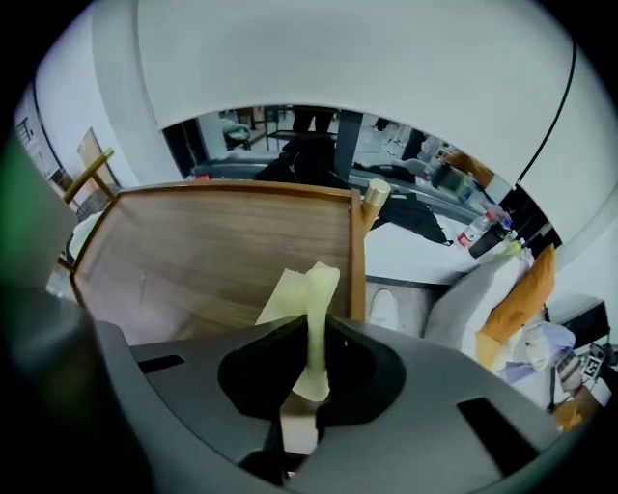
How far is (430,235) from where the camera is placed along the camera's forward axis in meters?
0.55

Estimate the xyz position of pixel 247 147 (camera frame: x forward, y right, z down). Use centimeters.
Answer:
(120.7, -66.3, -98.1)

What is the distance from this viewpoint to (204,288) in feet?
0.41

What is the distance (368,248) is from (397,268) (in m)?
0.22

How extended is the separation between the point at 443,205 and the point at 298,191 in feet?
3.01

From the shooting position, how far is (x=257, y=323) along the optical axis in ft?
0.37

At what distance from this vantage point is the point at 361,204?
16.8cm

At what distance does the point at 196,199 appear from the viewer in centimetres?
19.0

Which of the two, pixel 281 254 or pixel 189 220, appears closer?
pixel 281 254

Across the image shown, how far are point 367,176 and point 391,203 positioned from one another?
9.22 inches

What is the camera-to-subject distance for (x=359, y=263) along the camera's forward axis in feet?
0.41

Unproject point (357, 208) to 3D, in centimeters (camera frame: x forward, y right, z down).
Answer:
(16.4, 5.0, -4.4)

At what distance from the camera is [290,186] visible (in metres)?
0.18

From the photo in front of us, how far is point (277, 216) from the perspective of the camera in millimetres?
173

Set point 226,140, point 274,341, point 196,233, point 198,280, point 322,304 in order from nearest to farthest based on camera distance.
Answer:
point 274,341 → point 322,304 → point 198,280 → point 196,233 → point 226,140

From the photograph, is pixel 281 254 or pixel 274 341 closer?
pixel 274 341

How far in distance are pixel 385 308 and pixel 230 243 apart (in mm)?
844
